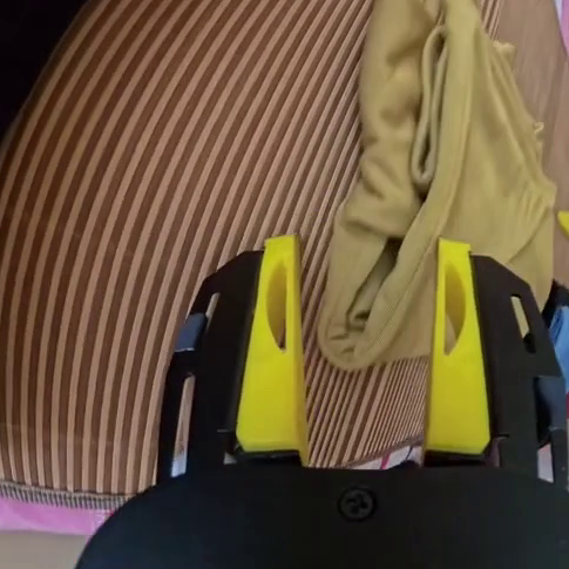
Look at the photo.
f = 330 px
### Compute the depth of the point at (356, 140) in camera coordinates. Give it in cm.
Estimated at 19.8 cm.

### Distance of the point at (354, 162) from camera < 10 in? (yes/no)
yes

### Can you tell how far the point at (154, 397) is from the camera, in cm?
The camera is 17.7 cm from the point at (154, 397).

